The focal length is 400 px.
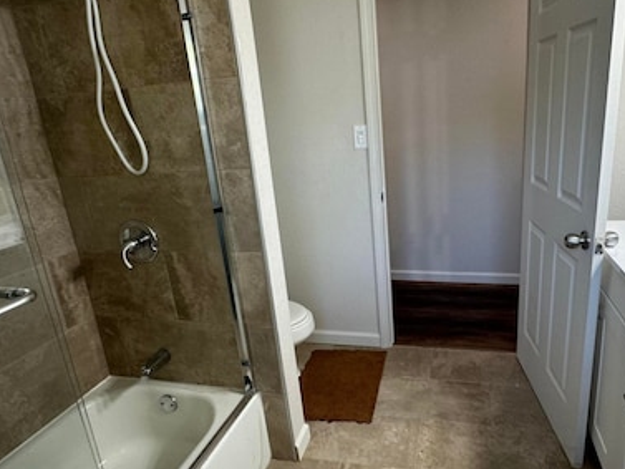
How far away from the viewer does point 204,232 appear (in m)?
1.54

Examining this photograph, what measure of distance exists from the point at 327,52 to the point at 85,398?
74.2 inches

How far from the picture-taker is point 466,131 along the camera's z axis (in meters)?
2.78

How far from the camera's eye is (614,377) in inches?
47.5

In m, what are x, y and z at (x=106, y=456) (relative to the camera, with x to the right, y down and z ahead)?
(-0.78, 0.86, 1.69)

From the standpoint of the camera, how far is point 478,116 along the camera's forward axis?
273 cm

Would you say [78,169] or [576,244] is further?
[78,169]

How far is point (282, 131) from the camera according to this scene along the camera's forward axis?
2237mm

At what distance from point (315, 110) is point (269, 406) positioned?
1440mm

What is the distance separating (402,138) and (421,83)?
0.41 metres

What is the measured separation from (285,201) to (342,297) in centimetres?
66

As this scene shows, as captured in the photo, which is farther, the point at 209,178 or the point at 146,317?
the point at 146,317

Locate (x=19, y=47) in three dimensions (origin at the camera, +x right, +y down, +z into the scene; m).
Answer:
(-1.06, -0.69, 1.61)

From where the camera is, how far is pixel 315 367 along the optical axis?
233 centimetres

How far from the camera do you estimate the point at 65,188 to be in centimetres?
174

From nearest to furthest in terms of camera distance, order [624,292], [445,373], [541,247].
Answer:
[624,292], [541,247], [445,373]

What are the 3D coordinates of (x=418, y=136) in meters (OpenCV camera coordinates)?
(0.81, -0.73, 2.92)

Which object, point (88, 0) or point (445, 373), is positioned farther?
point (445, 373)

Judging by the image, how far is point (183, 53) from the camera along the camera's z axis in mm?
1361

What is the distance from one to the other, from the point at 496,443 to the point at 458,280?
1.66 meters

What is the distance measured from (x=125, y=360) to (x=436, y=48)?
8.60ft

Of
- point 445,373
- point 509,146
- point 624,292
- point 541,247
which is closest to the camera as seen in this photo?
point 624,292

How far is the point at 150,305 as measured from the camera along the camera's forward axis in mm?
1753
